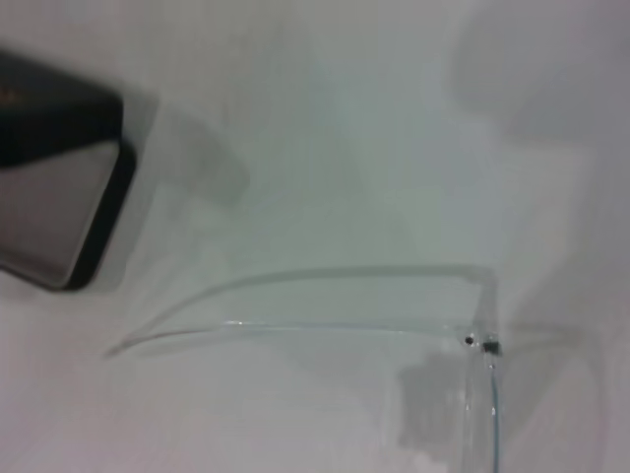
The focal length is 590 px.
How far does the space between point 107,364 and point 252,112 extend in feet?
0.399

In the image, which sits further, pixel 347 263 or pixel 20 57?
pixel 20 57

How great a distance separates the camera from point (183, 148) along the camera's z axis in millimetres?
255

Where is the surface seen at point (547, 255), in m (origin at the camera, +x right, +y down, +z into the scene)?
(0.084, 0.007, 0.223)

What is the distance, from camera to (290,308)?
23.9cm

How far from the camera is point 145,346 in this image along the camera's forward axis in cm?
24.9

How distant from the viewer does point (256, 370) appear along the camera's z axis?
0.239 meters

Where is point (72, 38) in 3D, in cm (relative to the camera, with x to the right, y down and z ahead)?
(-11.2, -8.9, 27.0)

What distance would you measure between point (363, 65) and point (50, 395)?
19.1 centimetres

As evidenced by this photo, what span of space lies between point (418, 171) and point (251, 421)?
0.119 meters

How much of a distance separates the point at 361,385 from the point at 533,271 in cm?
7.8

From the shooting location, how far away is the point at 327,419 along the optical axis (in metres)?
0.231

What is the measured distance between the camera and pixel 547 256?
223 mm

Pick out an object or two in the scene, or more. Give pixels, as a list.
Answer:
- black glasses case (55, 202)

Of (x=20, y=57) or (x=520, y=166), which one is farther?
(x=20, y=57)

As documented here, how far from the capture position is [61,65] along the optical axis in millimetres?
270

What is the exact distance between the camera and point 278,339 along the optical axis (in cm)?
23.8
